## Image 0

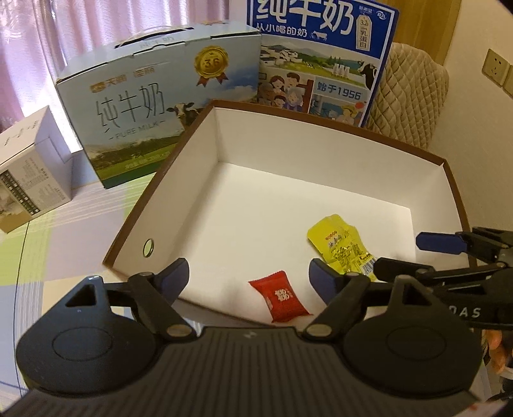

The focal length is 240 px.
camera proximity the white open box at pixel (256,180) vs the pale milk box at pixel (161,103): The pale milk box
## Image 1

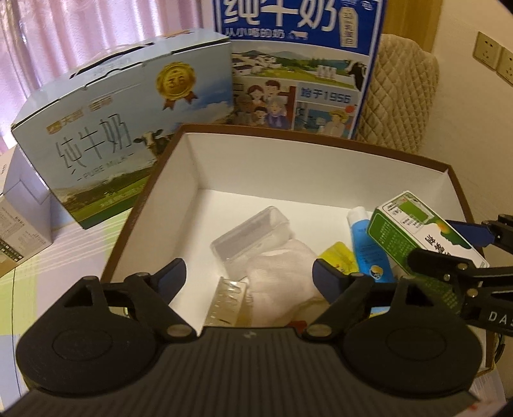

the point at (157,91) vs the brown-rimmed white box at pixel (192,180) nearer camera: The point at (157,91)
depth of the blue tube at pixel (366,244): 268 millimetres
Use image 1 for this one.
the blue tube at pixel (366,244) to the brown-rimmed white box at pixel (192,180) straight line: 240 millimetres
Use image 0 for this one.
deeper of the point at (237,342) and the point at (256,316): The point at (256,316)
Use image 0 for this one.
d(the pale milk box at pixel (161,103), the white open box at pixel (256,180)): 182 millimetres
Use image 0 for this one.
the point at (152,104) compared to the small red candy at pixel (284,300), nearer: The small red candy at pixel (284,300)
